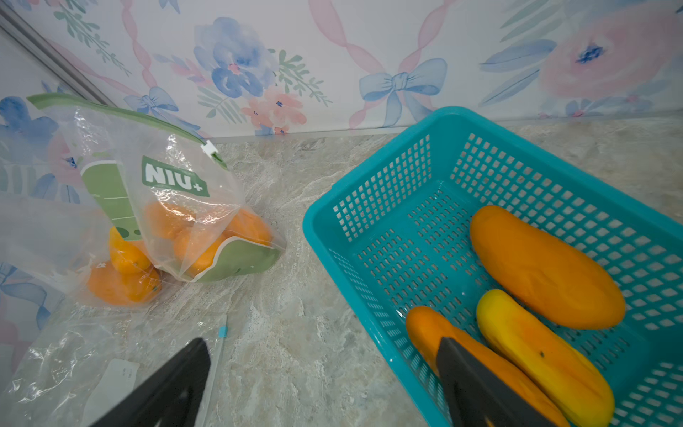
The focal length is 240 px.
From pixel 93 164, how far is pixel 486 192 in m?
0.51

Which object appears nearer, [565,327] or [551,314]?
[551,314]

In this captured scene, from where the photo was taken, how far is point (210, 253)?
29.3cm

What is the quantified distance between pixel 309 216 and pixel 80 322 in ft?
1.60

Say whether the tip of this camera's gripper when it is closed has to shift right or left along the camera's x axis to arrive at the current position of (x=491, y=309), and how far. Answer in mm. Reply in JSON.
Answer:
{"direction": "right", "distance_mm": 187}

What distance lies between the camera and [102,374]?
0.38 meters

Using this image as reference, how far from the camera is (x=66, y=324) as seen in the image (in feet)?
1.46

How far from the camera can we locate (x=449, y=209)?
37.8 centimetres

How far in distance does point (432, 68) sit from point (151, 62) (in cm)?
52.9

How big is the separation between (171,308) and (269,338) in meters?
0.19

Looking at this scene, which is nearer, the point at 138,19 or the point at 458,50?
the point at 458,50

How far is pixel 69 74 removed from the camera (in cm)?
51.8

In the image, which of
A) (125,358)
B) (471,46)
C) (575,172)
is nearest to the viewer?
(575,172)

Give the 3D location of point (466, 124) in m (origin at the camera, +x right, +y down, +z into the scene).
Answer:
(0.189, -0.113, 0.322)

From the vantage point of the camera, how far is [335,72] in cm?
42.9

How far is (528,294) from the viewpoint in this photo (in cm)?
26.6

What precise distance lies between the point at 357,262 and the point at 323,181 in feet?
0.55

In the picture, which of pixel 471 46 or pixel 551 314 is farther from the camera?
pixel 471 46

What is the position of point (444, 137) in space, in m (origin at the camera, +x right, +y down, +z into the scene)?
(0.172, -0.103, 0.346)

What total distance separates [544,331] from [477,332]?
6.7cm

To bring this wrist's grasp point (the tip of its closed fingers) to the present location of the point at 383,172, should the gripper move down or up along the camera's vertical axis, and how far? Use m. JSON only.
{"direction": "up", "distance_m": 0.104}

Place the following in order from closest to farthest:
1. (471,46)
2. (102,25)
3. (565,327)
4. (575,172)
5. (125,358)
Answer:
1. (575,172)
2. (565,327)
3. (471,46)
4. (125,358)
5. (102,25)

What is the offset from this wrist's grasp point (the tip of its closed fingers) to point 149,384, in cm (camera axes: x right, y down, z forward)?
(-4.8, -0.8, -3.1)

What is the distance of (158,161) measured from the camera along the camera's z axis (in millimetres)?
224

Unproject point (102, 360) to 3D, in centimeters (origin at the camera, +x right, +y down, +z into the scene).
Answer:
(-36.9, 22.5, 39.3)

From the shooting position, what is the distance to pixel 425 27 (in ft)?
1.15

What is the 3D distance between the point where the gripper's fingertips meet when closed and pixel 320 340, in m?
0.26
